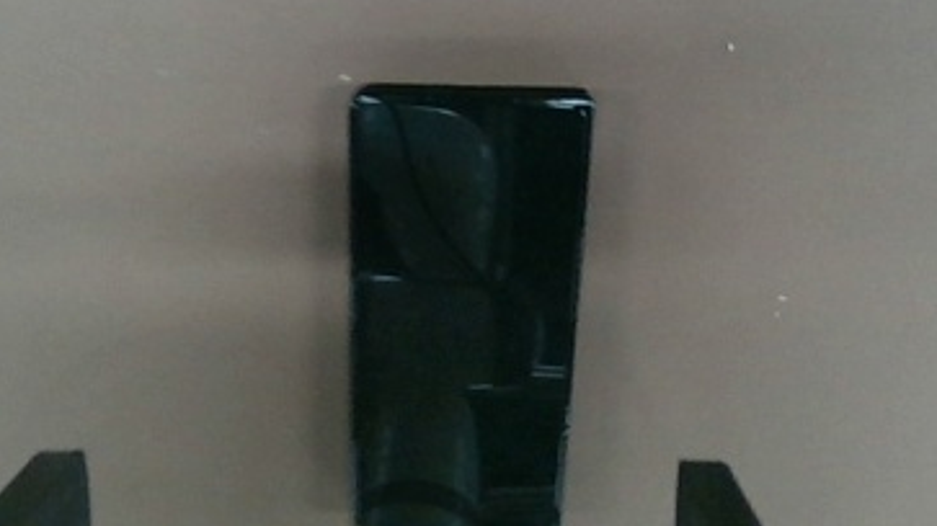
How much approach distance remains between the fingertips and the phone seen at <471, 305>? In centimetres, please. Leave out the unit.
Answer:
14.3
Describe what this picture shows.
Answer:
A glossy black rectangular object that looks like a phone lies on a plain brownish-grey surface, with two dark gripper fingertips visible at the bottom corners.
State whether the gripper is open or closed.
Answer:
Open
